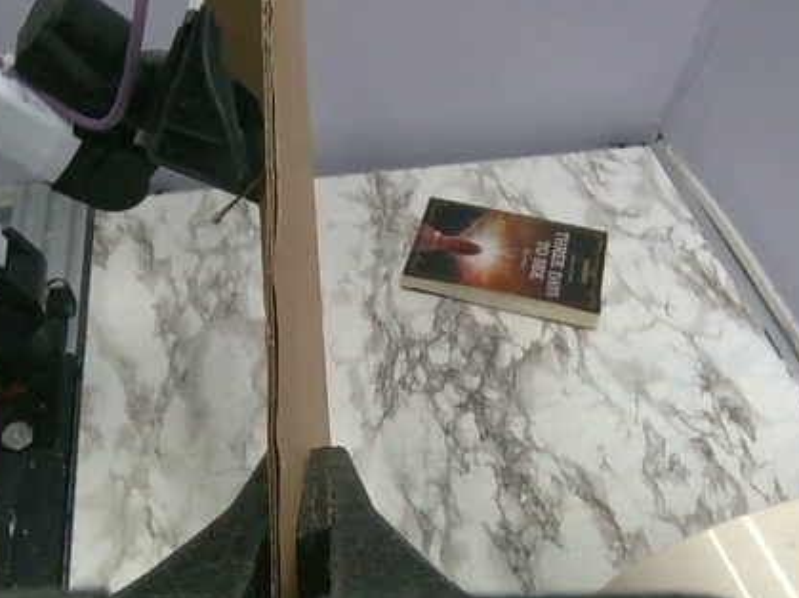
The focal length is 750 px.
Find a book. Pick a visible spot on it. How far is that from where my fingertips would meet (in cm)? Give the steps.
Where the fingertips would meet: pixel (306, 457), depth ≈ 14.9 cm
Book: pixel (510, 261), depth ≈ 82.5 cm
Forward = object depth - fingertip depth = 82.5 - 14.9 = 67.6 cm
Right of the fingertips ≈ 19.2 cm
Down from the fingertips ≈ -13.2 cm
Distance = sqrt(forward^2 + right^2 + down^2) = sqrt(67.6^2 + 19.2^2 + (-13.2)^2) = 71.5 cm
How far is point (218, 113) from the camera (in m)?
0.436
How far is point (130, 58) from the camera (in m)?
0.468
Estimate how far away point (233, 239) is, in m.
0.867
